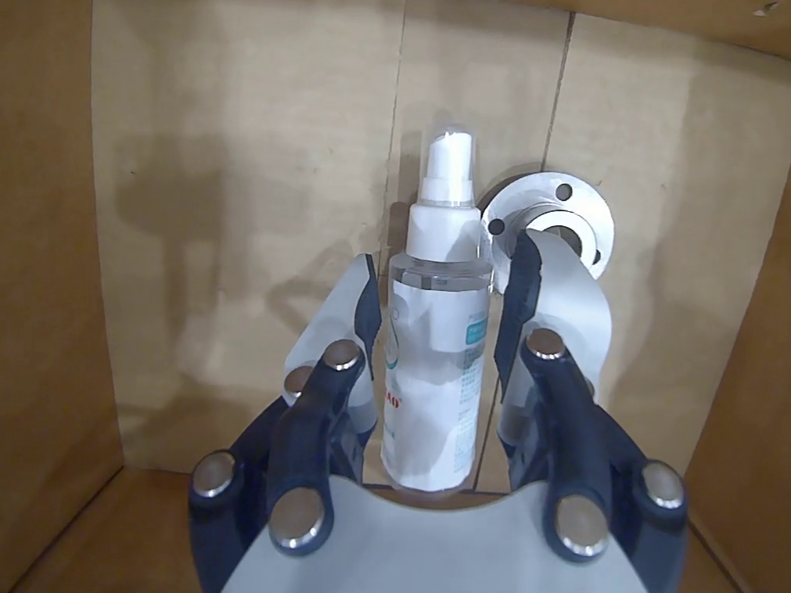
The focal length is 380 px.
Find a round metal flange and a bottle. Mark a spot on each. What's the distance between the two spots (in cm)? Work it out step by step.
Round metal flange: pixel (560, 204), depth ≈ 14.6 cm
Bottle: pixel (439, 282), depth ≈ 11.0 cm
Offset in the image plane ≈ 5.5 cm
Depth offset = 14.6 - 11.0 = 3.6 cm
Straight-line distance = √(offset in the image plane² + depth offset²) = √(5.5² + 3.6²) = 6.6 cm
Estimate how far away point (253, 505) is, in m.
0.067
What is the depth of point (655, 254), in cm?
16.0
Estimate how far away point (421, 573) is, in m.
0.051
